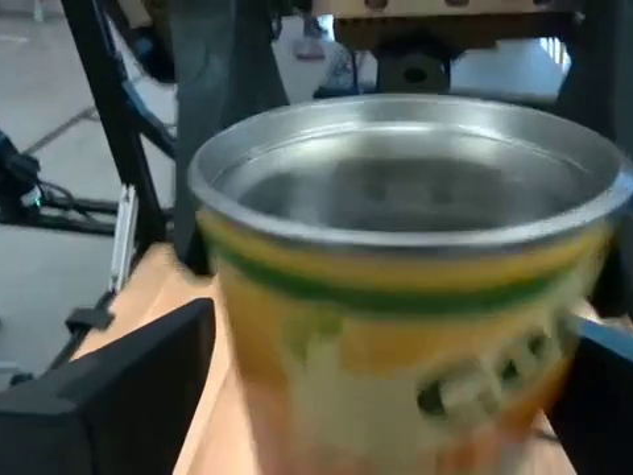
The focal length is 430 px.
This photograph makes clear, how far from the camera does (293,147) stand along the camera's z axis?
3.54 inches

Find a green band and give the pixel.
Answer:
[398, 296]

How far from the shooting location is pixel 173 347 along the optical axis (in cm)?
8.5

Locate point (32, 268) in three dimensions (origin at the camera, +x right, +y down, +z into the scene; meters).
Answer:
(-1.305, 0.143, 1.990)

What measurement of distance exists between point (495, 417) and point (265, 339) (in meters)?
0.036

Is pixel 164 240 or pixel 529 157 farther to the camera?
pixel 164 240

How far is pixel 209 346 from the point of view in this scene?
10.6cm

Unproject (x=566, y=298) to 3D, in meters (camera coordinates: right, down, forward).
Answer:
(0.034, 0.008, 0.056)

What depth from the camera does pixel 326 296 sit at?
0.053m

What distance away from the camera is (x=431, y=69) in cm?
12.7

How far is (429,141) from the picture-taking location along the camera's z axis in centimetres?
9.3

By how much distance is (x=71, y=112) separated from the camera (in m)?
3.208

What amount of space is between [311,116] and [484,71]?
0.941 metres

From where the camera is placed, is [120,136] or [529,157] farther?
[120,136]

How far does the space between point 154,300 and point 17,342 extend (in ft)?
4.706

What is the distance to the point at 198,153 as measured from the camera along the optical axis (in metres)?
0.071

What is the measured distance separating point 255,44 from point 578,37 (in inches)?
3.23
